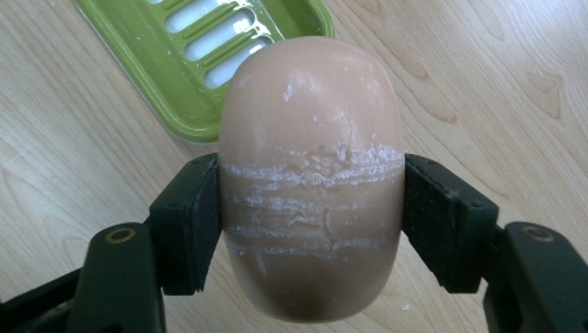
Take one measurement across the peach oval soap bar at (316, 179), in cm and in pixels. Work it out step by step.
Real size ≈ 4.8 cm
Edge pixels: (221, 179), (402, 179)
Size in the image = 402 − 221 = 181 px
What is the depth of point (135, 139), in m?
0.167
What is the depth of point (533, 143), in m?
0.197
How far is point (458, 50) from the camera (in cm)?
18.7
